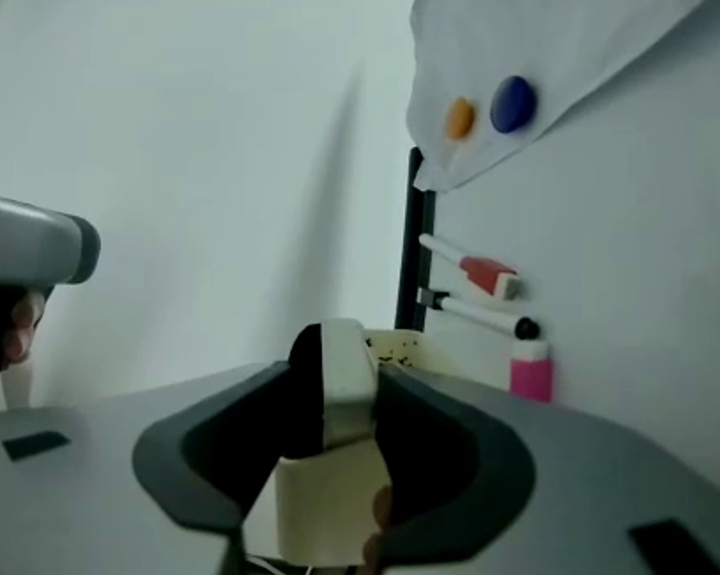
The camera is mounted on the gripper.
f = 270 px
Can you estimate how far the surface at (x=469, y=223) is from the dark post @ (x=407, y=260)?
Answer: 8.3 centimetres
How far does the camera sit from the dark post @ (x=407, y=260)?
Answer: 23.8 centimetres
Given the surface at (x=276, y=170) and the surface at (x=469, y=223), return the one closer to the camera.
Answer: the surface at (x=469, y=223)
